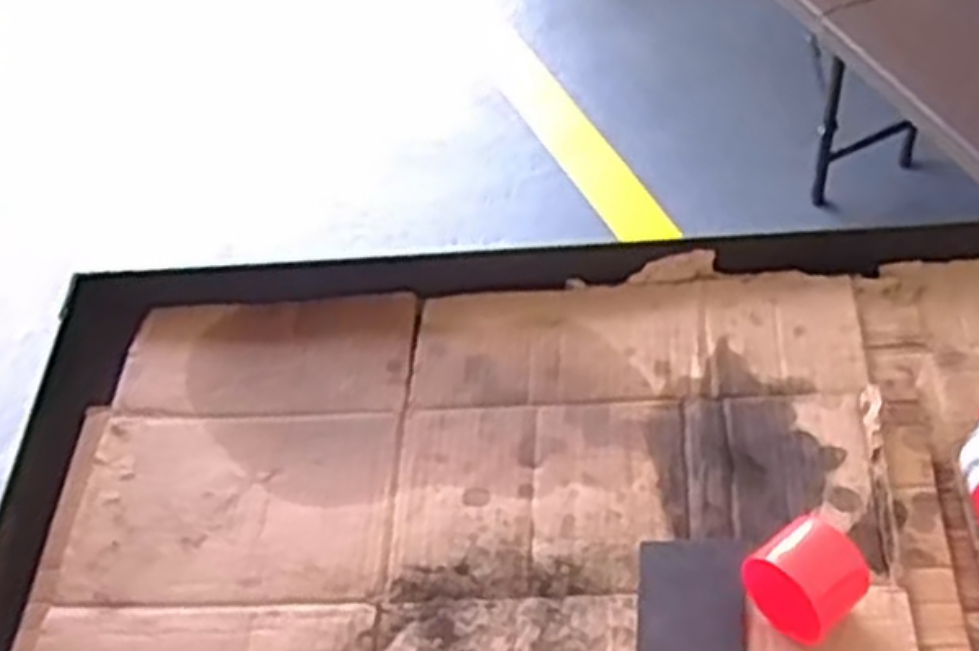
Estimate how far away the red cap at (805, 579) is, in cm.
70.9
